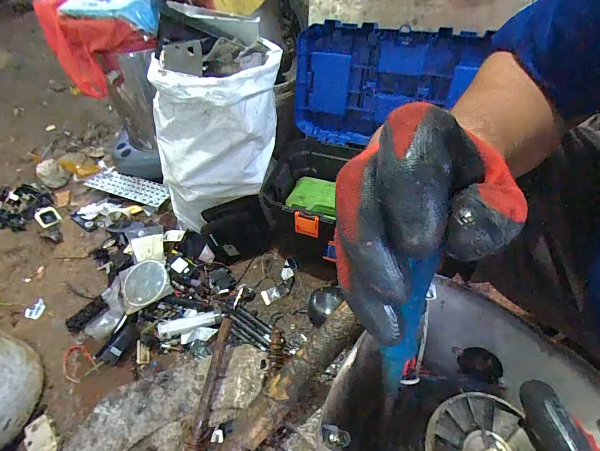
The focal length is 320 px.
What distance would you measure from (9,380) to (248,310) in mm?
463

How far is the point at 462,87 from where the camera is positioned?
2.352ft

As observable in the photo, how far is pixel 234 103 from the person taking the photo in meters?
0.583

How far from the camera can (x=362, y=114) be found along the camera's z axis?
828 mm

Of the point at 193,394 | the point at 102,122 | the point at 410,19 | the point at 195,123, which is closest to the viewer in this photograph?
the point at 193,394

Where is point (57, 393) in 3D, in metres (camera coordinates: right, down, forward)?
(-0.527, 0.365, 0.701)

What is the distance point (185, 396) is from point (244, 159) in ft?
1.537

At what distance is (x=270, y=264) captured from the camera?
843 millimetres

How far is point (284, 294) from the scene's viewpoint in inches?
31.08

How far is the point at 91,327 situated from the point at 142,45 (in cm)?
71.0

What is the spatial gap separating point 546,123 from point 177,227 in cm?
82.8

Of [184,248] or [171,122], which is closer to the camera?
[171,122]

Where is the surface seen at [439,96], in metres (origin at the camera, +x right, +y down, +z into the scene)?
(0.321, -0.297, 0.745)

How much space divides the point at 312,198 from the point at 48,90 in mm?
1363

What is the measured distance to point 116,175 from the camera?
1.069 meters

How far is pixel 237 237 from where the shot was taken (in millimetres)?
837

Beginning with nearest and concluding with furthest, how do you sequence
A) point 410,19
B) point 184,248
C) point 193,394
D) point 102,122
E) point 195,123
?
point 193,394 < point 195,123 < point 410,19 < point 184,248 < point 102,122

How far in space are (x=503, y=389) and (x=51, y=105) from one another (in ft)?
6.005

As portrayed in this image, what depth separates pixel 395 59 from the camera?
719mm

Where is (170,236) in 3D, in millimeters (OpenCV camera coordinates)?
(-352, 29, 877)

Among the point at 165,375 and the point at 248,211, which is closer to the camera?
the point at 165,375

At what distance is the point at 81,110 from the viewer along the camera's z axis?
56.18 inches

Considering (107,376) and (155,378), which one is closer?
(155,378)
